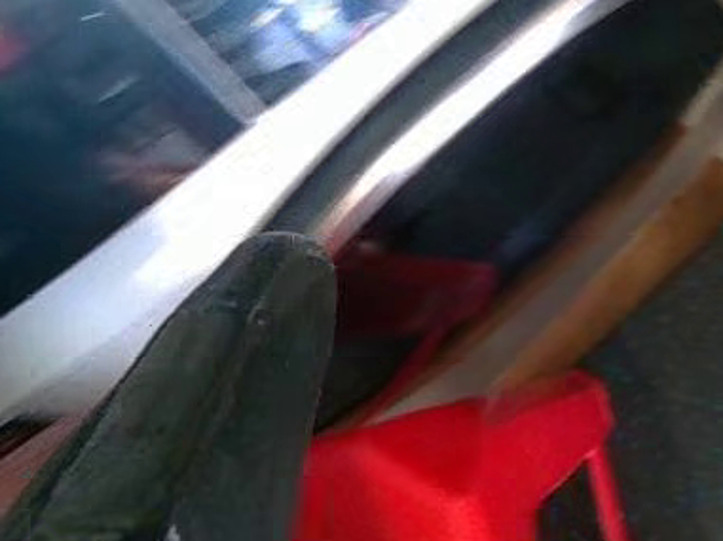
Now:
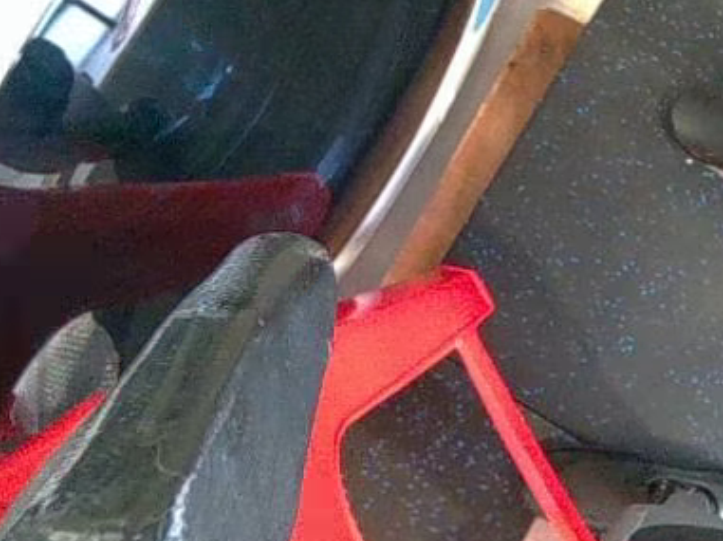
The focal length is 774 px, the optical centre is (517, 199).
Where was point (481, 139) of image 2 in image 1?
[629, 261]
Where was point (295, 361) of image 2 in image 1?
on the gripper
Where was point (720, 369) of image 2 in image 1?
out of view
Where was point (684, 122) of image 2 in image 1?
out of view
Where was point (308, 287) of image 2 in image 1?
on the gripper
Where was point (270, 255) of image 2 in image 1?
on the gripper
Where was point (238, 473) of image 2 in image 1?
on the gripper
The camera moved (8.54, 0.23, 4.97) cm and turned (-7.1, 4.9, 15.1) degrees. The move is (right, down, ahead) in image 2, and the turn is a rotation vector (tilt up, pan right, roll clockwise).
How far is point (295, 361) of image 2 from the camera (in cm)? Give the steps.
Same point in image 1: it moves with the camera, so can't triangulate
Estimated depth: about 8.3 cm
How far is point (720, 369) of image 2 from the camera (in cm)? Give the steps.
Same point in image 1: out of view, so can't triangulate
Estimated depth: about 67.1 cm
